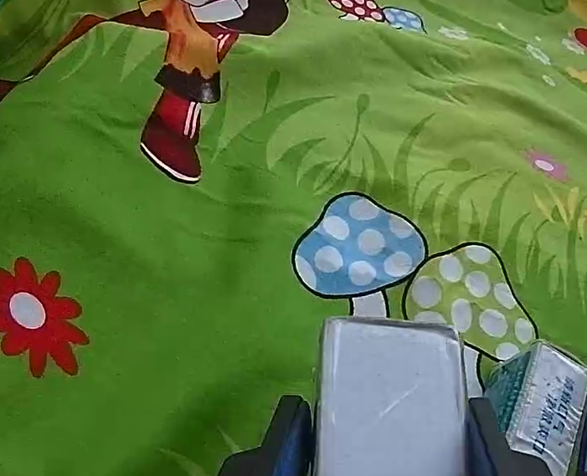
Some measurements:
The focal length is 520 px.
The spot at (348, 325) is how far from the camera (centimetres)? A rough figure will do. Return JSON.
=> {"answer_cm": 11}
I want to know how far the tabletop at (141, 283) is from the camera. (in centimetres) A rough figure will do. Return JSON.
=> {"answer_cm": 16}
What's the depth of the white box at (388, 415) in this frame (centimetres)? A rough figure will do. Return JSON.
=> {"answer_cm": 10}
At what distance from the camera does the spot at (470, 313) appear (centimetres)? A rough figure will do. Return JSON.
=> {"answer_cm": 19}
